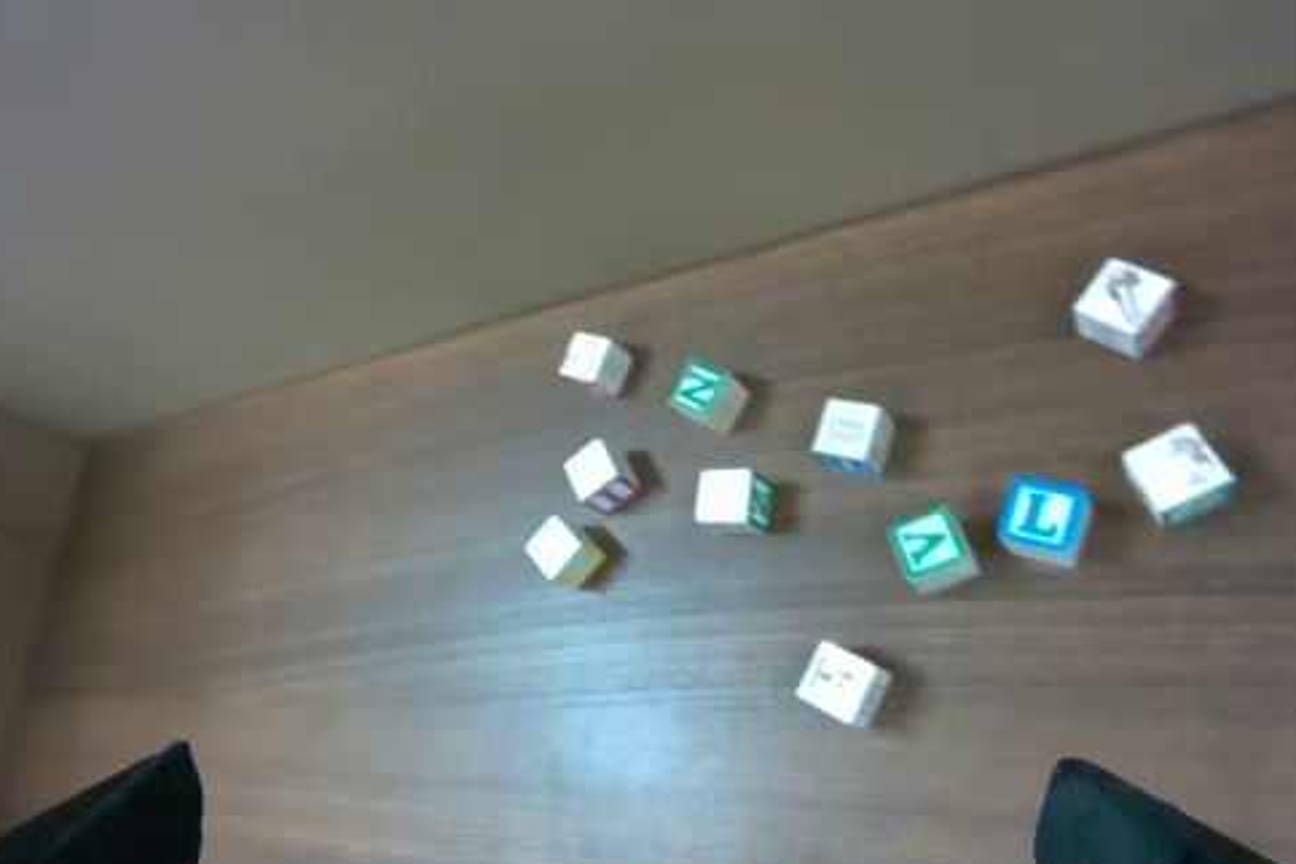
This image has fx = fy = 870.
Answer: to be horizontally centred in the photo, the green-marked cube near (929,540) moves left.
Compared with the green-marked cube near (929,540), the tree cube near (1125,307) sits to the right in the photo.
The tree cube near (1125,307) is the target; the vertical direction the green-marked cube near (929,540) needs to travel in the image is up.
